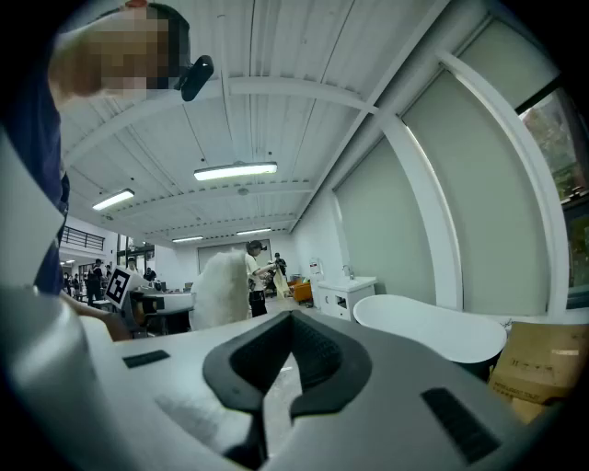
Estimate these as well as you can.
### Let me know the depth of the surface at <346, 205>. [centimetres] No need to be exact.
about 241 centimetres

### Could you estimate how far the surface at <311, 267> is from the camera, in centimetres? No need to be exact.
about 341 centimetres

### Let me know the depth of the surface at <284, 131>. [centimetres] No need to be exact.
about 157 centimetres

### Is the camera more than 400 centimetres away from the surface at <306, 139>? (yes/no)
no

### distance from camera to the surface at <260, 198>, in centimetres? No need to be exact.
about 328 centimetres

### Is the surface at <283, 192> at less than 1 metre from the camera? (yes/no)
no

